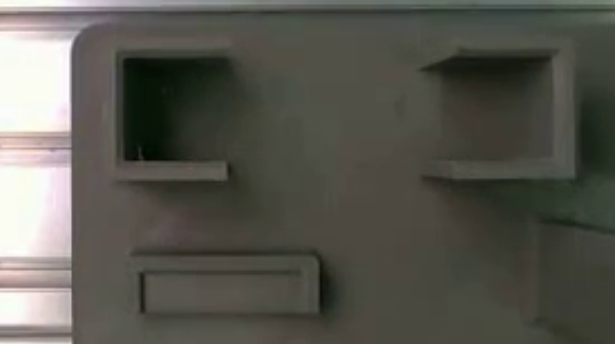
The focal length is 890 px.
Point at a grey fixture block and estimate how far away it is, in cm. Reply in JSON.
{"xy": [502, 88], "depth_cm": 27.1}
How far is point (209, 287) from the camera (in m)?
0.268
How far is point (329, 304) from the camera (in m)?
0.277
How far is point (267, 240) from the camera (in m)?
0.277
